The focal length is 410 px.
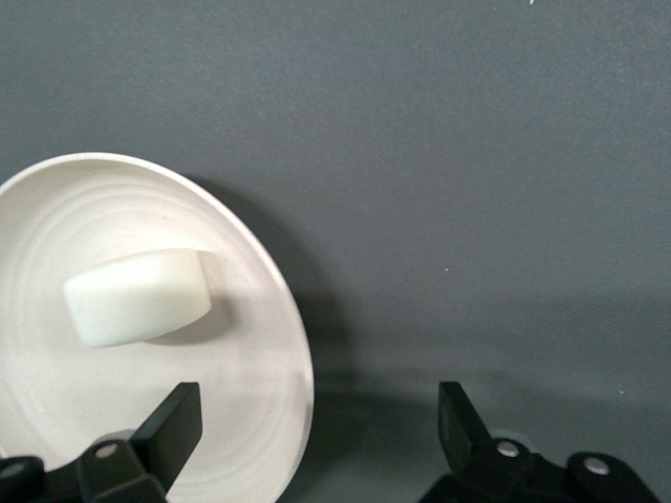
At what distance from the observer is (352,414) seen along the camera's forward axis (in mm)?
203

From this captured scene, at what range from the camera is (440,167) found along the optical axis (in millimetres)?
176

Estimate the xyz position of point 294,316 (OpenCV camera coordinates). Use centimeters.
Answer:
(-1.9, 2.8, 17.6)

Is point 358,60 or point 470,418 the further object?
point 358,60

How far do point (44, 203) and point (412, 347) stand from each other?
0.194 metres

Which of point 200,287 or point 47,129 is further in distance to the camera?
point 47,129

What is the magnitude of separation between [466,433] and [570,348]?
0.092 m

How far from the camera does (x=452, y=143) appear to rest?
174 mm

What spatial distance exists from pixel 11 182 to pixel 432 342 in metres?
0.209

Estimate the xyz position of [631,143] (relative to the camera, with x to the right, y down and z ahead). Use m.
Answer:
(0.117, -0.044, 0.160)

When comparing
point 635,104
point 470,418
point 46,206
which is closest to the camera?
point 470,418

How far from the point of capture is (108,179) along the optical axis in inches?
7.60

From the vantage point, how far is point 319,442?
209mm

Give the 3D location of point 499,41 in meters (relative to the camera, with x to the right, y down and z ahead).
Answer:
(0.066, -0.086, 0.164)

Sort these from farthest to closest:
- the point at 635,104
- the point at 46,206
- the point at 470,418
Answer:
the point at 46,206
the point at 635,104
the point at 470,418

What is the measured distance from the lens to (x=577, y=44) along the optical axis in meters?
0.159

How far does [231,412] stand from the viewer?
20.6 cm

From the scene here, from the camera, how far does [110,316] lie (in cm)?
17.2

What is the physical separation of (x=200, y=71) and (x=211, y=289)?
0.104 m

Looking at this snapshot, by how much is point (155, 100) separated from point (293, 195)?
84mm

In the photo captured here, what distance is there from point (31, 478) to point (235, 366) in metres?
0.107

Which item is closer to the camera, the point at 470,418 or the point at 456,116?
the point at 470,418

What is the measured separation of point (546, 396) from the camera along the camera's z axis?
183mm
